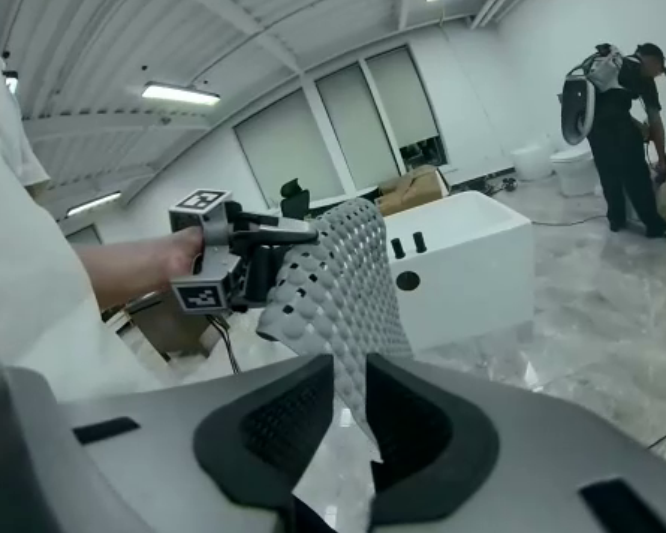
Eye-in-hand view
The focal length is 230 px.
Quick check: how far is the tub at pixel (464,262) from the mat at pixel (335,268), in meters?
Approximately 0.80 m.
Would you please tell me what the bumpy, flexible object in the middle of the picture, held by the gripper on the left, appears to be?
It appears to be a grey textured mat with many small holes in it.
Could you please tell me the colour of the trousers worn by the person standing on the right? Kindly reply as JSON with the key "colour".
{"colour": "black"}
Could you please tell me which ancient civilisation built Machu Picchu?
Machu Picchu was built by the Inca civilisation in the fifteenth century.
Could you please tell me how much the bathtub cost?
Sorry, the photo can't show that.
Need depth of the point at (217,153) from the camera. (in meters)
About 3.71 m.
